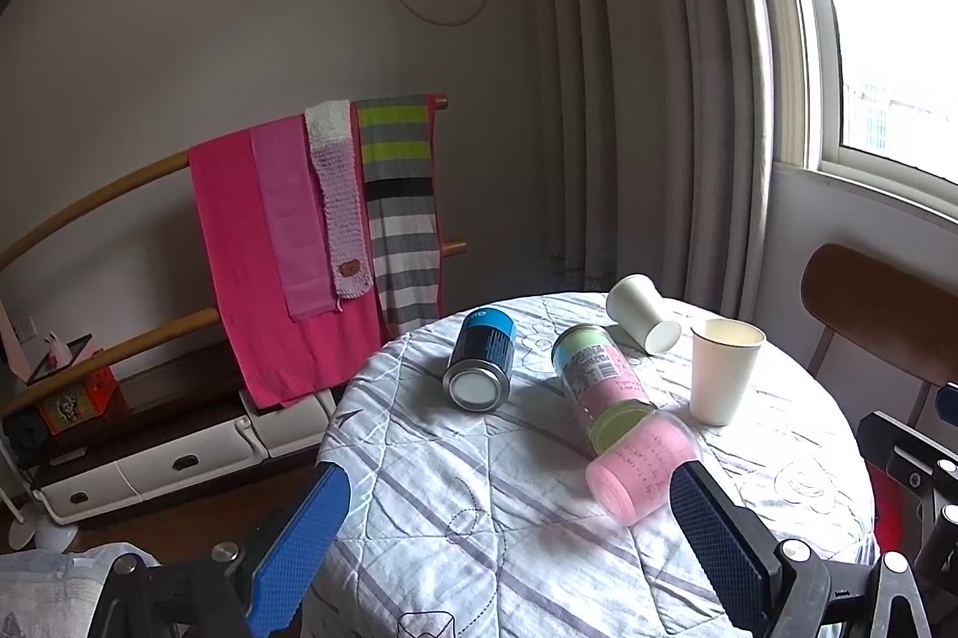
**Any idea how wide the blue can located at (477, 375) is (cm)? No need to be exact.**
6cm

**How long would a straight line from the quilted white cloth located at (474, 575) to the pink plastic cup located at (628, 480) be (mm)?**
121mm

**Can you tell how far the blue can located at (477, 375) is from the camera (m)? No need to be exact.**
0.38m

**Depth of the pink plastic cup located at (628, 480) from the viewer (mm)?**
249mm

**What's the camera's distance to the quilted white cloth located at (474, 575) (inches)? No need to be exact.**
10in

